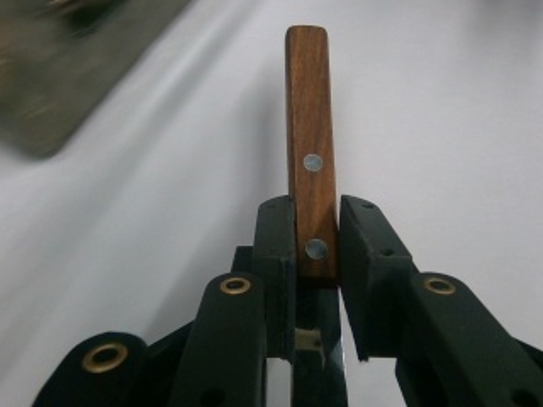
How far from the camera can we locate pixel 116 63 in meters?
0.157

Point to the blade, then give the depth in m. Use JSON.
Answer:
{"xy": [326, 373], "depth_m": 0.079}

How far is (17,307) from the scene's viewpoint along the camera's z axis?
12.2 centimetres

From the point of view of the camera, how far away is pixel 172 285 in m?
0.130

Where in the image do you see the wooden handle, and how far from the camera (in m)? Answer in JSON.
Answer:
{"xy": [311, 160], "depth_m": 0.098}

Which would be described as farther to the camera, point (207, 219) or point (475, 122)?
point (475, 122)

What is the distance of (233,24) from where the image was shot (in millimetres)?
190

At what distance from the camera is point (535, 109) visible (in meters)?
0.187

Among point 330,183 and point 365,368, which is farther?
point 365,368

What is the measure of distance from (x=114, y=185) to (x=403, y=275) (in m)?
0.116

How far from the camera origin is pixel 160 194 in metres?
0.145

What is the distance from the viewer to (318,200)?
0.306 ft

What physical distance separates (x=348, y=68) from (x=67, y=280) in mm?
155

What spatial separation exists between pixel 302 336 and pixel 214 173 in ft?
0.283

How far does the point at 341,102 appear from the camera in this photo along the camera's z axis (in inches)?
6.88

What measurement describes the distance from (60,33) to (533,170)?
204 millimetres

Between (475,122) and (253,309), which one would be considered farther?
(475,122)

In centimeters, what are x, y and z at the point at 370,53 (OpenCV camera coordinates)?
(5.2, -7.9, 19.2)

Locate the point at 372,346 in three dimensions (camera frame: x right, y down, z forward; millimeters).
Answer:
(20, 29, 73)
